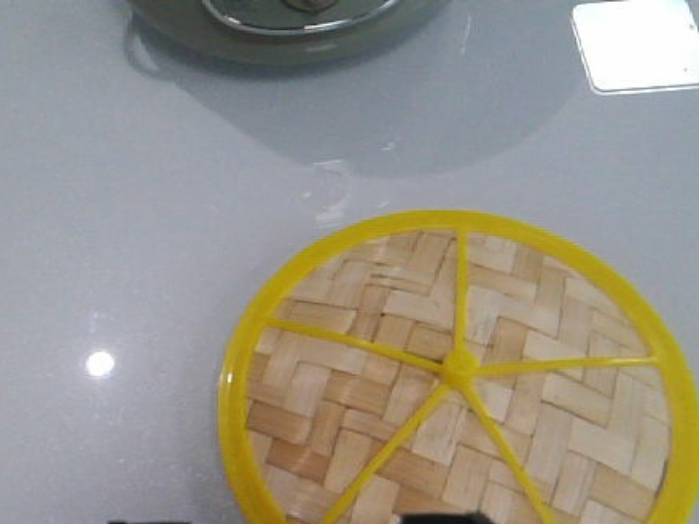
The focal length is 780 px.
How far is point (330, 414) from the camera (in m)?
0.353
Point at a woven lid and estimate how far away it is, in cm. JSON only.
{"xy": [438, 362], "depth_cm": 35.3}
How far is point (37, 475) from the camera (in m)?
0.381
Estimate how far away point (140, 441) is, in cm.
38.6
